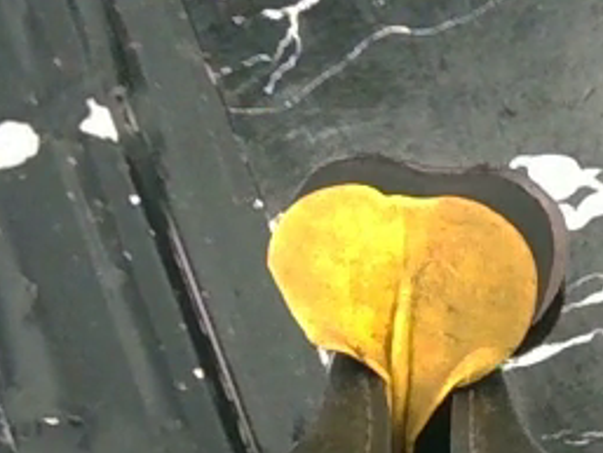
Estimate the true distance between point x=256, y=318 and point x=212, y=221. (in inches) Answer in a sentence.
My estimate is 1.2 in.

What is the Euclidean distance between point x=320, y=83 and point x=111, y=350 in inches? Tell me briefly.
About 3.9 in apart.

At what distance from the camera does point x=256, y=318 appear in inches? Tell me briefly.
11.7 in from the camera.

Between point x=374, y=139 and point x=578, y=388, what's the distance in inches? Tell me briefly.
Looks like 3.5 in.

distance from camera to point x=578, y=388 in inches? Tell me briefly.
Somewhere near 10.6 in.

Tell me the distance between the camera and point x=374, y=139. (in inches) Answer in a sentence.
The depth is 11.3 in.

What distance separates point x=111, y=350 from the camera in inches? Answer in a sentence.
It's 12.2 in away.

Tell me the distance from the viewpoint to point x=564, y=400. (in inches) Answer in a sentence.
It's 10.6 in away.

